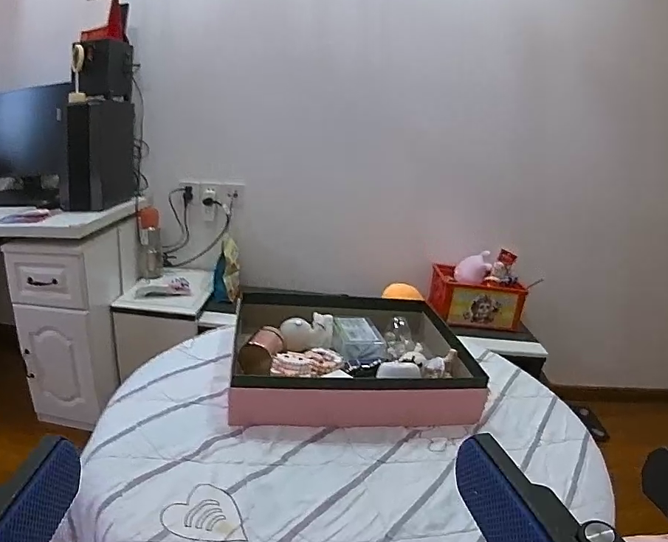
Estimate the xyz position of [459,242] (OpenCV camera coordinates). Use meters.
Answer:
(0.481, -0.110, 1.693)

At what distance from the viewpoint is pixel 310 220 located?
1.659 m

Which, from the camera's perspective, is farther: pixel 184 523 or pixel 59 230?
pixel 59 230

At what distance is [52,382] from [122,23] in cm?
125.8

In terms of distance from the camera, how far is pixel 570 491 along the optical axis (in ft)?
1.201

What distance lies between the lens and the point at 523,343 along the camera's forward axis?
4.815 ft

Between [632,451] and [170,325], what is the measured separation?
1901 millimetres

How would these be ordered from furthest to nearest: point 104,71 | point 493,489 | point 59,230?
point 104,71
point 59,230
point 493,489

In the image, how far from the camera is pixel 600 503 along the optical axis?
348 mm

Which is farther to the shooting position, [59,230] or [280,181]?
[280,181]

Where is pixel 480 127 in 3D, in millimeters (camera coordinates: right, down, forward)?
(552, -533, 1574)

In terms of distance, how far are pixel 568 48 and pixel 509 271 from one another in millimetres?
945

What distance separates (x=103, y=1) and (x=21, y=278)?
37.73 inches

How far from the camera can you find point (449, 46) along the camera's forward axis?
1493 millimetres

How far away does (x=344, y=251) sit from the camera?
5.548 ft

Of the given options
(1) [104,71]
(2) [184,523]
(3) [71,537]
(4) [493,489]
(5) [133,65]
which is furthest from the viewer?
(5) [133,65]

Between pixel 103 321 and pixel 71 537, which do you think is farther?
pixel 103 321

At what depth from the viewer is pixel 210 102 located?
1.530 metres

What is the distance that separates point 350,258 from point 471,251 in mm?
471

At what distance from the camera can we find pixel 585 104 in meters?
1.545

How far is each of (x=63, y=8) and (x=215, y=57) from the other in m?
0.723

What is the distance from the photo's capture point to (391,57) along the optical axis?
1.501 m

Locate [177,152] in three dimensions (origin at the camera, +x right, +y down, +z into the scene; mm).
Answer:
(-566, -449, 1576)
